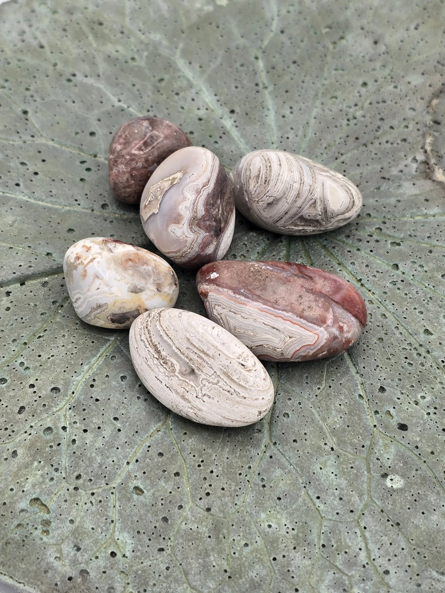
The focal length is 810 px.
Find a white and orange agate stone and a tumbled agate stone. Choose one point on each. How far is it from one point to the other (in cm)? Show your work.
White and orange agate stone: pixel (117, 281), depth ≈ 17.7 cm
Tumbled agate stone: pixel (283, 308), depth ≈ 17.4 cm
Offset across the image ≈ 3.7 cm
Depth offset = 17.7 - 17.4 = 0.3 cm
Distance = sqrt(offset across the image^2 + depth offset^2) = sqrt(3.7^2 + 0.3^2) = 3.7 cm
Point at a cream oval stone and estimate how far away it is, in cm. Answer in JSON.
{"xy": [199, 368], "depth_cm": 16.8}
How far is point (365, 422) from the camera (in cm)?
17.7
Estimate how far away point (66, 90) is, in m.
0.223
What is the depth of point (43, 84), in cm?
22.3
